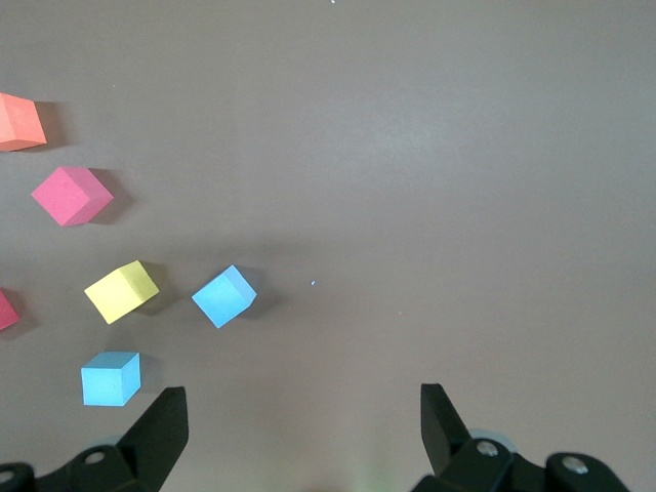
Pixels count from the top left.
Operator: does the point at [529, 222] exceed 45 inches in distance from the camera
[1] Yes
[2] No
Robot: 2
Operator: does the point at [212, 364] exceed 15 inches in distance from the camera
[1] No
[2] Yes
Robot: 2
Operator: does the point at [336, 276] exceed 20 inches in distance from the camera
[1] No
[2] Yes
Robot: 2
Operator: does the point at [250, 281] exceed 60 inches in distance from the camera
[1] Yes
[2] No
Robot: 2
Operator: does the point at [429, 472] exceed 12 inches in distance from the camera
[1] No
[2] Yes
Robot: 2
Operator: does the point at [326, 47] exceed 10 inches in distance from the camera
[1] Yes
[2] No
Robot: 1
